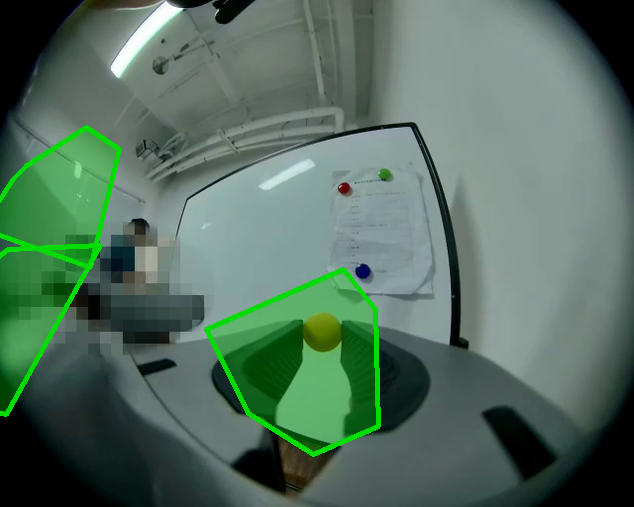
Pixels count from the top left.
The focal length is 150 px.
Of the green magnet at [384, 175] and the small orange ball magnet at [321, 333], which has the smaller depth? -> The small orange ball magnet
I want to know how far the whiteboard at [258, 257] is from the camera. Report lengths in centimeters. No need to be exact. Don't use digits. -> Thirty-nine centimetres
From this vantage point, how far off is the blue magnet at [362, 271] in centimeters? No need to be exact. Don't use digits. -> Twenty-eight centimetres
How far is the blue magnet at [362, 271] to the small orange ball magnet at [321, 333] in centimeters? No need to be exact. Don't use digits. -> Twenty centimetres
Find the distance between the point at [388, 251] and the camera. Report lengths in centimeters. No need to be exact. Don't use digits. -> Twenty-eight centimetres
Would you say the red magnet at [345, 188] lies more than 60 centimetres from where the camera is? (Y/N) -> N
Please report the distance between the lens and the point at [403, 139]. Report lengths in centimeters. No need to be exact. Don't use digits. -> Thirty-two centimetres
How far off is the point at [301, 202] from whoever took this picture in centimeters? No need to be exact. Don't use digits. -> Thirty-eight centimetres
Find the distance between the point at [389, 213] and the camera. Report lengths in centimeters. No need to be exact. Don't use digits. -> Thirty centimetres
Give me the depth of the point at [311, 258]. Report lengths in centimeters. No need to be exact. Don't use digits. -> Thirty-four centimetres
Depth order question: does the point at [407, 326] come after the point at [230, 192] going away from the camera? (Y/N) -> N
